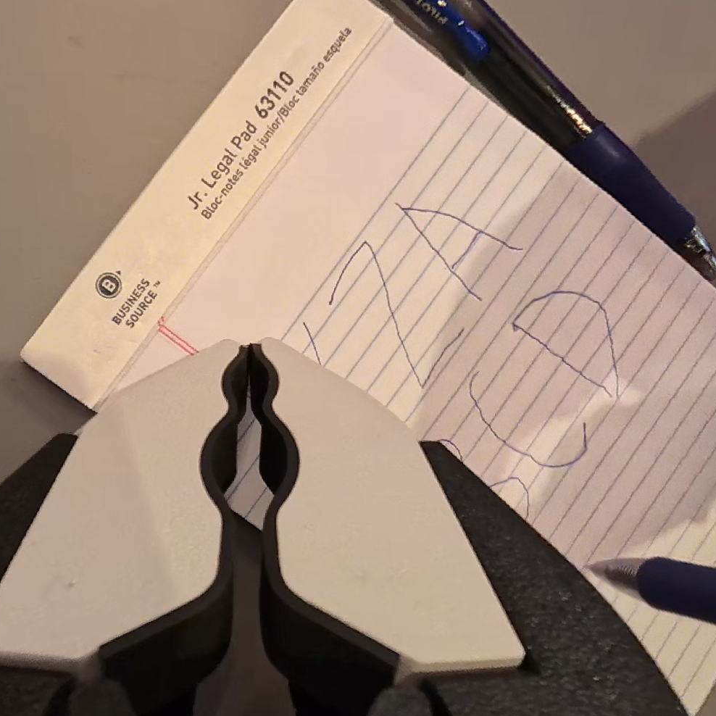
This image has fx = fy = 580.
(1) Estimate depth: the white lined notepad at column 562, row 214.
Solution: 17.5 cm
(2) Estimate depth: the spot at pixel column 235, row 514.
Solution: 14.2 cm
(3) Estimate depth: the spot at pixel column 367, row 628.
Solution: 6.7 cm
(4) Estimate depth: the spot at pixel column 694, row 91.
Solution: 19.1 cm
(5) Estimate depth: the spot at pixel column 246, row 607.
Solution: 14.2 cm
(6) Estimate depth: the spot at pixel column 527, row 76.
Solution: 16.7 cm
